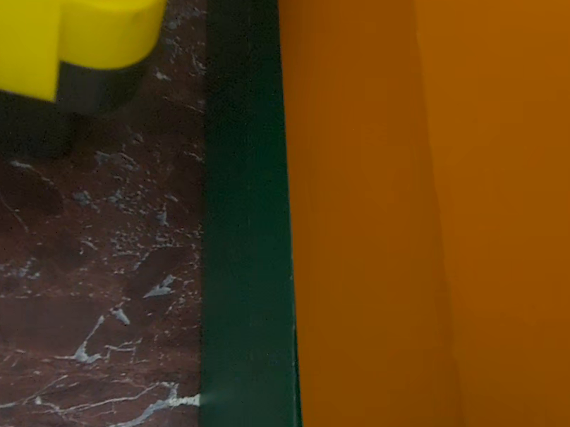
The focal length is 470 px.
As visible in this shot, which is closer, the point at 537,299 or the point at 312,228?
the point at 537,299

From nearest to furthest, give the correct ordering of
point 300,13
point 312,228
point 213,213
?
point 312,228, point 300,13, point 213,213

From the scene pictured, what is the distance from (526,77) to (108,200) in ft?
0.748

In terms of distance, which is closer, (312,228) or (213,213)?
(312,228)

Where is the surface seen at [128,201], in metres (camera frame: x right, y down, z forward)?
(-0.077, -0.005, 0.268)

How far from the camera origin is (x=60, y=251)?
0.251 meters

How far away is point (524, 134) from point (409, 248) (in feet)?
0.128

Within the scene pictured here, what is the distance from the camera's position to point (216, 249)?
0.252 metres

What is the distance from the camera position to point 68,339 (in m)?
0.243

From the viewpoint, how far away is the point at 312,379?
14.4cm

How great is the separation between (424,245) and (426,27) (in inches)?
1.72

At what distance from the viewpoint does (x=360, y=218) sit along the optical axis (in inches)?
4.94

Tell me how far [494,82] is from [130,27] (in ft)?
0.293

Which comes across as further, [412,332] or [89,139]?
[89,139]

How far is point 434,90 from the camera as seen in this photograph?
3.72 inches

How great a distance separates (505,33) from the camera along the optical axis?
0.259ft

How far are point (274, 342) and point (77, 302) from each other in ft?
0.387

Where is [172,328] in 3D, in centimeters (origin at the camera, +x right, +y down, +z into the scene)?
(-5.5, 5.6, 26.1)

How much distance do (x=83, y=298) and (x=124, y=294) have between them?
1.7 cm

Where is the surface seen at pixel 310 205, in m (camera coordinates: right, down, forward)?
(0.009, -0.002, 0.153)

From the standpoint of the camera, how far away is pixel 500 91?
0.079m

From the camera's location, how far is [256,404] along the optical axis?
7.23 inches

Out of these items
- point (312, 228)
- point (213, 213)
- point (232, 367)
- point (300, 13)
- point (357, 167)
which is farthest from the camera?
point (213, 213)
